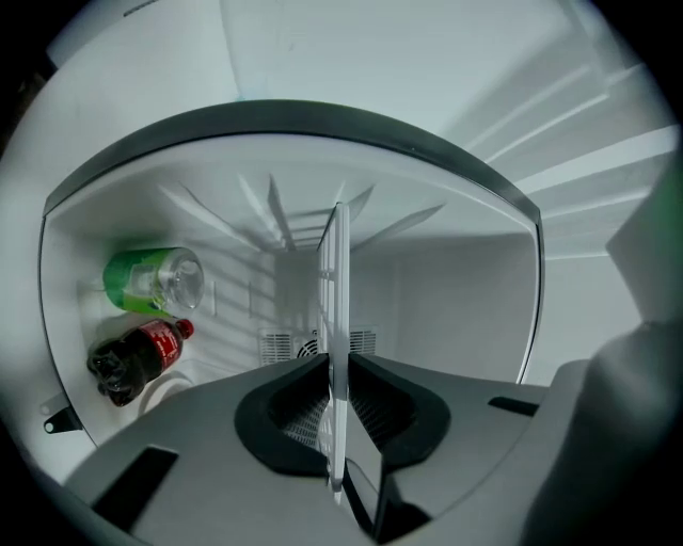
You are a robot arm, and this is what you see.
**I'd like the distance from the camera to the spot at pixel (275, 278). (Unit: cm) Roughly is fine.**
25

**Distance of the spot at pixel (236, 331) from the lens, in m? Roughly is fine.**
0.24

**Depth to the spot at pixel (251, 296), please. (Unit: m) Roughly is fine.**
0.24

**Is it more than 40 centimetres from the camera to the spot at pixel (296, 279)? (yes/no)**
No

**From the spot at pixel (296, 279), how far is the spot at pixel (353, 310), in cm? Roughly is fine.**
11

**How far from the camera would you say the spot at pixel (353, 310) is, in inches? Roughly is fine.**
11

